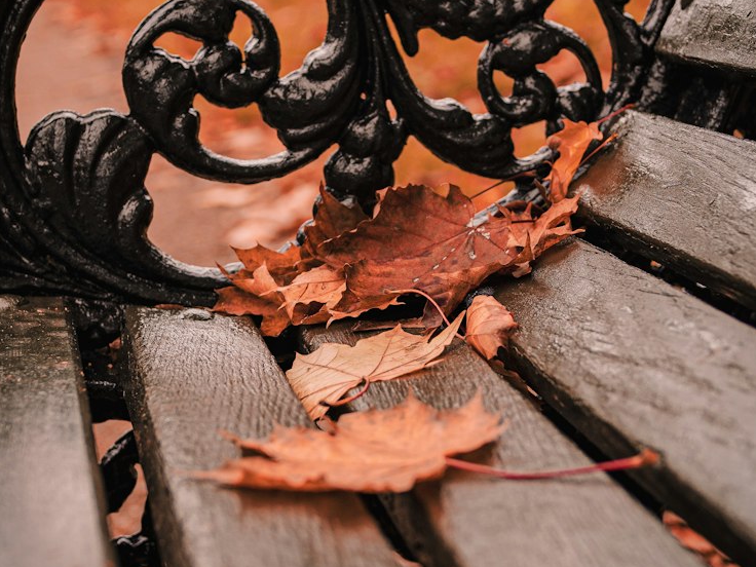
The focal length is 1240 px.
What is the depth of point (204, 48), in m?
0.757
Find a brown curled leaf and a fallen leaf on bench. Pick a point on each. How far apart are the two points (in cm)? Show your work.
Brown curled leaf: pixel (364, 364), depth ≈ 66.5 cm
Fallen leaf on bench: pixel (381, 450), depth ≈ 56.7 cm
Difference in the image plane ≈ 3.1 cm
Depth difference = 66.5 - 56.7 = 9.8 cm
Straight-line distance = sqrt(difference in the image plane^2 + depth difference^2) = sqrt(3.1^2 + 9.8^2) = 10.3 cm
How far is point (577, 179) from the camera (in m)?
0.806
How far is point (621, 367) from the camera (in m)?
0.608
